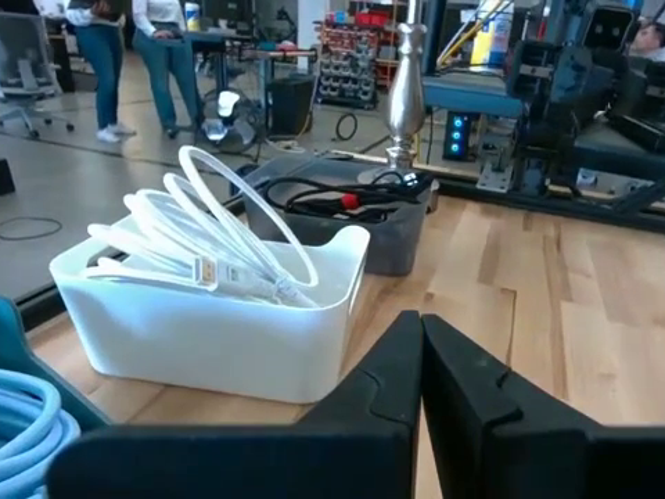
What depth does the camera see the point at (552, 218) at? 19.9 inches
which is nearer, the point at (527, 187) or the point at (276, 92) The point at (527, 187)
I need to know which of the point at (96, 300) and the point at (42, 198) is farther from the camera. The point at (42, 198)
